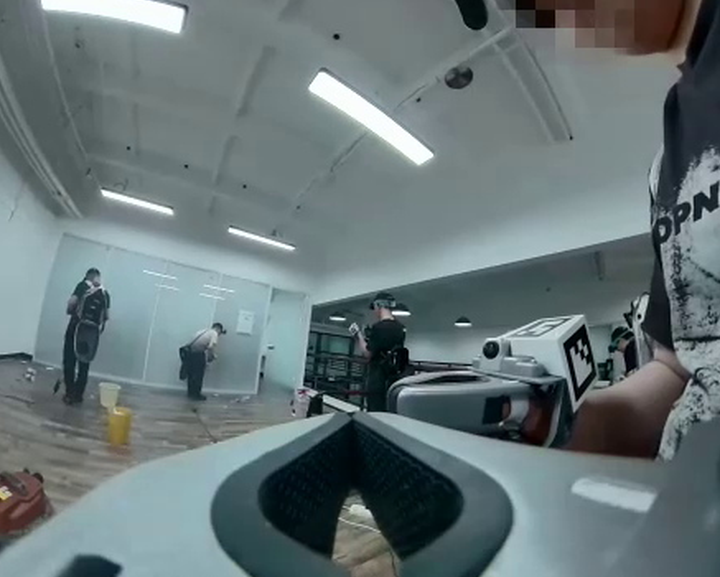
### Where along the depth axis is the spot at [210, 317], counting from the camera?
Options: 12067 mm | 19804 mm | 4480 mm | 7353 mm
4480 mm

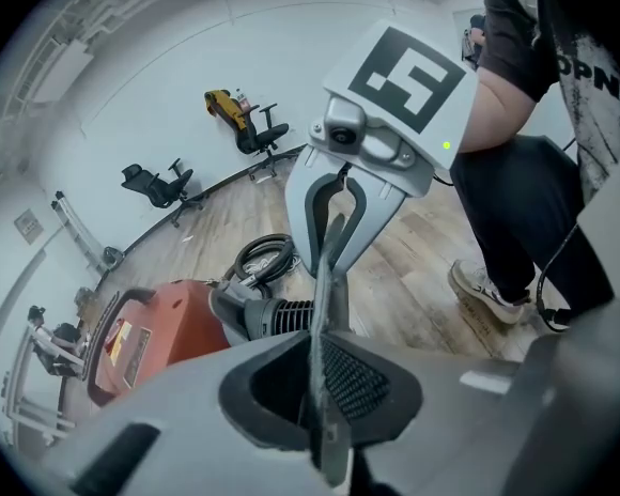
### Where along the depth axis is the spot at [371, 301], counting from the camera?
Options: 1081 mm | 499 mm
499 mm

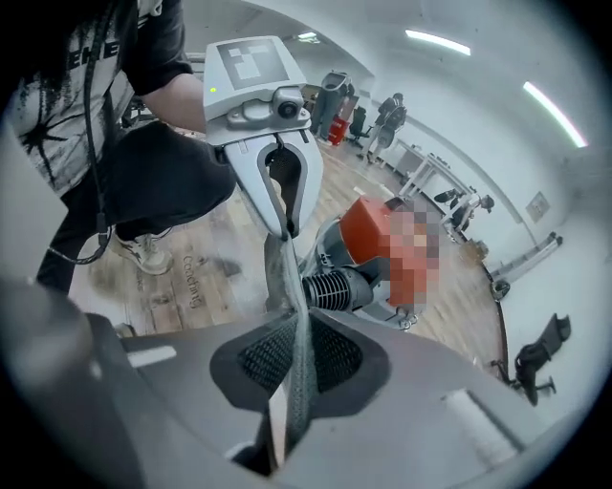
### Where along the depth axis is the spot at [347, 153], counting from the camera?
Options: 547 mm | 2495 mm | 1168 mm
2495 mm

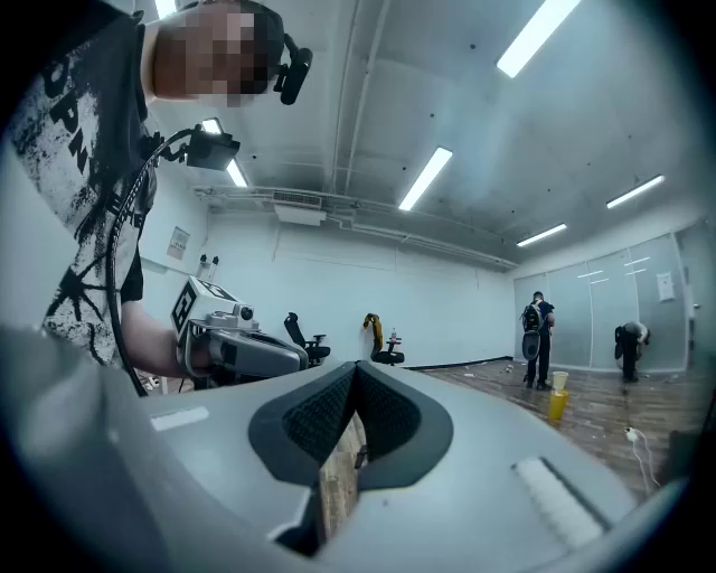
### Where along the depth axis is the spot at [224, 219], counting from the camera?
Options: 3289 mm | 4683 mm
3289 mm

